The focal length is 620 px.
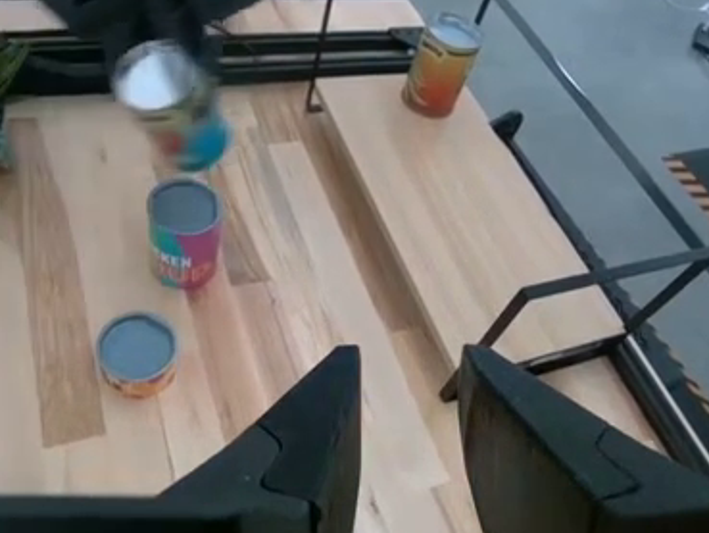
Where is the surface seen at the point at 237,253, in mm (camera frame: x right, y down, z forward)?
(-119, -14, 632)

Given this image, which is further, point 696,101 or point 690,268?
point 696,101

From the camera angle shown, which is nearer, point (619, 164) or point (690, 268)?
point (690, 268)

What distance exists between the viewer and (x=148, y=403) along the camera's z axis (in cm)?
52.2

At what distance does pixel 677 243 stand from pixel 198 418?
6.705 feet

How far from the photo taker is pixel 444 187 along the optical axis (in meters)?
0.687

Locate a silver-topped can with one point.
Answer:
(171,101)

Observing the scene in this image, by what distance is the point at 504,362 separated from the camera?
9.5cm

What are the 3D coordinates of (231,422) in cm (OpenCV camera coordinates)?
(-10.4, 13.2, 52.7)

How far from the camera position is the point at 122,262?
0.594m

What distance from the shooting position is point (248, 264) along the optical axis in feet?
2.052

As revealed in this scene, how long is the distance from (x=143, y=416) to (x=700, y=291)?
1.991m

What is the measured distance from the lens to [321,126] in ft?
2.531

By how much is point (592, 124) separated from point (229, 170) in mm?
2105

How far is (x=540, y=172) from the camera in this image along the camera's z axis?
219.4 centimetres

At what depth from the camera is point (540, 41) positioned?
273.0 centimetres

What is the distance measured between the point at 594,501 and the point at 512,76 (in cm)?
266.5
